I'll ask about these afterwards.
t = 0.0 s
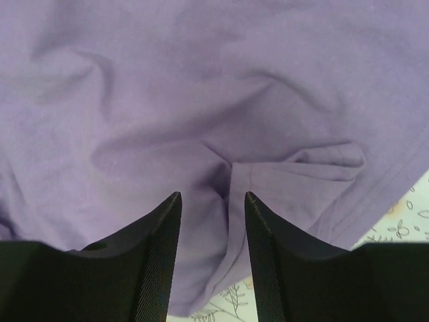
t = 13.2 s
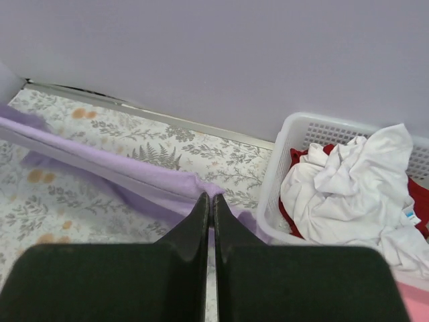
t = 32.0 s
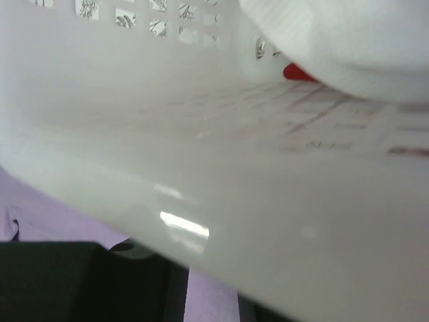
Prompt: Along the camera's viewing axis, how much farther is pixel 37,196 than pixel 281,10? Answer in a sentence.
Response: Depth difference is 272 millimetres.

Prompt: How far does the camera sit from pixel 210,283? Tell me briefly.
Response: Roughly 172 millimetres from the viewpoint.

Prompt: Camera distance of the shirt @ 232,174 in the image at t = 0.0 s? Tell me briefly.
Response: Looks like 188 millimetres.

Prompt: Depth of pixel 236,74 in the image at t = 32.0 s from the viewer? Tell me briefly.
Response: About 151 millimetres from the camera.

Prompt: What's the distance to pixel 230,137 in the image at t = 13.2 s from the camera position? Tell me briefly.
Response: Depth: 650 millimetres.

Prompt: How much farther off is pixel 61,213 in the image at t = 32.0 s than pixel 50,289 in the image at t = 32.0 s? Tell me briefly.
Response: Roughly 270 millimetres farther from the camera.

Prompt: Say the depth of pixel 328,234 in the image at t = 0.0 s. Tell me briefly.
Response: Somewhere near 198 millimetres.

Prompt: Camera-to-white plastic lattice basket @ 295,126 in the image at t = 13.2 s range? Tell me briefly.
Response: Approximately 535 millimetres.

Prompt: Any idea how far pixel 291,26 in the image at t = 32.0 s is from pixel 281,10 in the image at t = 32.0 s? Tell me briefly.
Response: About 5 millimetres apart.

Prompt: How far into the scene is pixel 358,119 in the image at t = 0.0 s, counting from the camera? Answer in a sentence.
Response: It's 178 millimetres away.

